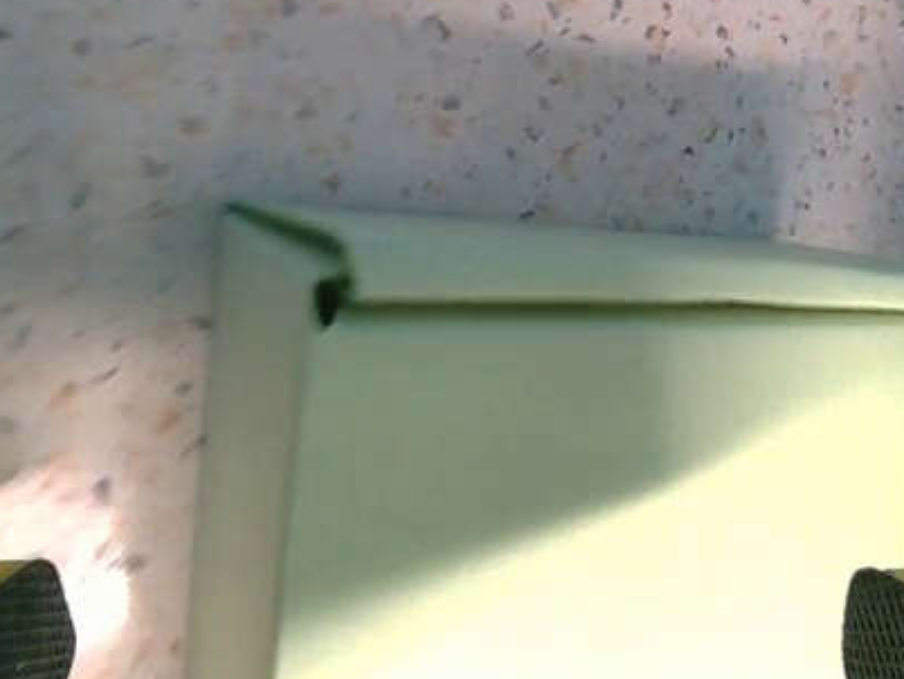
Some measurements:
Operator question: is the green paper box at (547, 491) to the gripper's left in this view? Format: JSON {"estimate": false}
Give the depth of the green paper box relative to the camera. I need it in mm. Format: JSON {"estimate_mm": 98}
